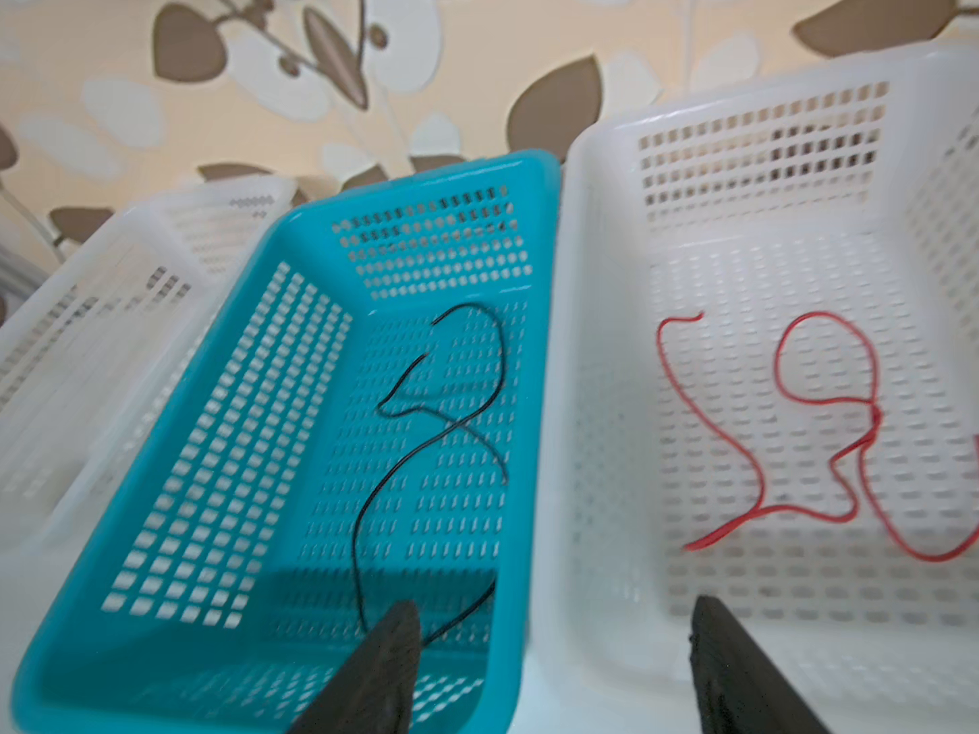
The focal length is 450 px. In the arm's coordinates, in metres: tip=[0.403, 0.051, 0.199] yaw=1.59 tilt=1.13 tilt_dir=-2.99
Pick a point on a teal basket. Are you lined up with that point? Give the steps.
Teal basket: pixel (198, 629)
Going straight down, the gripper lands at: (617, 675)
Gap right in the image ≈ -0.278 m
Gap up in the image ≈ 0.032 m
Image right, in the arm's axes = (cos(yaw), sin(yaw)) = (cos(1.59), sin(1.59)) = (-0.019, 1.000)
Image up, in the arm's axes = (-sin(yaw), cos(yaw)) = (-1.000, -0.019)
Move = gap right * image right + gap up * image up = -0.278 * (-0.019, 1.000) + 0.032 * (-1.000, -0.019) = (-0.027, -0.279) m
New position = tip + move = (0.403, 0.051) + (-0.027, -0.279) = (0.376, -0.228) m
Distance to move = sqrt((-0.027)^2 + (-0.279)^2) = 0.280 m
Lined up (within 0.02 m)? 0.280 >= 0.02, so no
